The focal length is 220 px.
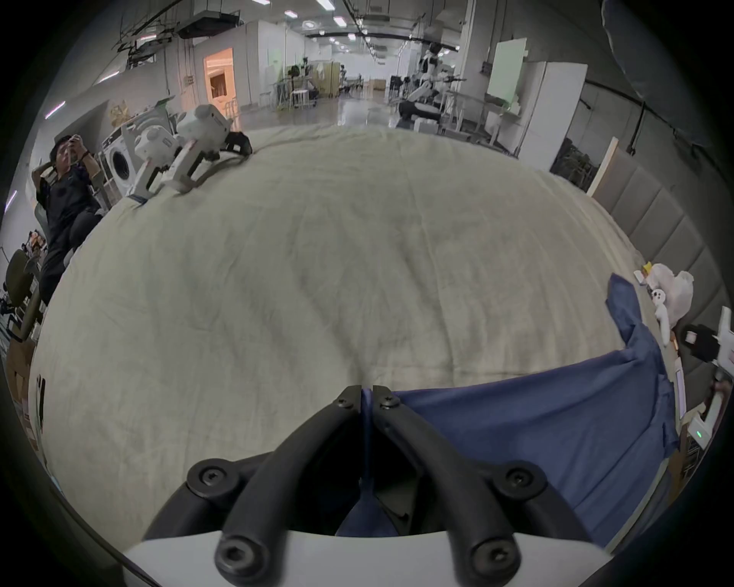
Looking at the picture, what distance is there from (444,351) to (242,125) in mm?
4883

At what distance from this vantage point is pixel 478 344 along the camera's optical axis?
0.178 m

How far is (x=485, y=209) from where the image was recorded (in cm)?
32.3

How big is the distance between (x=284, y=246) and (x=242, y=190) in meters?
0.192

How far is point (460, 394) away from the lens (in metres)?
0.139

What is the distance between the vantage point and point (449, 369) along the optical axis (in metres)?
0.164

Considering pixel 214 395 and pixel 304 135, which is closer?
pixel 214 395

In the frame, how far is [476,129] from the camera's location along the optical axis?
121.45 inches

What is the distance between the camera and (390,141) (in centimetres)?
49.7

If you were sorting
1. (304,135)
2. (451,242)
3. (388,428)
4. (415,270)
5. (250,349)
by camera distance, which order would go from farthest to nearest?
(304,135) → (451,242) → (415,270) → (250,349) → (388,428)

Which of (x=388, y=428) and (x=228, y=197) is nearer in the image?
(x=388, y=428)

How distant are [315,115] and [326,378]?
14.373ft

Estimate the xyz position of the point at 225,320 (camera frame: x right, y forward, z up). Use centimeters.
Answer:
(-13.1, 17.2, -2.4)

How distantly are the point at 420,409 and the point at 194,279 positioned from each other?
260 mm

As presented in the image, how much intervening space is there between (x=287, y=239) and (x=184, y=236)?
175mm

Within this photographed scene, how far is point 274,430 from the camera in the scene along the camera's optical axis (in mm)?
127

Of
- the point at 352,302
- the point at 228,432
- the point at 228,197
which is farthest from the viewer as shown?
the point at 228,197

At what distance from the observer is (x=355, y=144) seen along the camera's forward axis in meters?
0.459

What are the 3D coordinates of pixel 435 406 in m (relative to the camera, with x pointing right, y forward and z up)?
(0.048, 0.135, -0.080)

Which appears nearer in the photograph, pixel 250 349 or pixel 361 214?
pixel 250 349

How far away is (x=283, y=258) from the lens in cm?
22.0

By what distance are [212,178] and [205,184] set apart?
0.028 meters

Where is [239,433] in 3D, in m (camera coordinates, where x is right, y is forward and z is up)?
(-0.095, 0.120, -0.104)
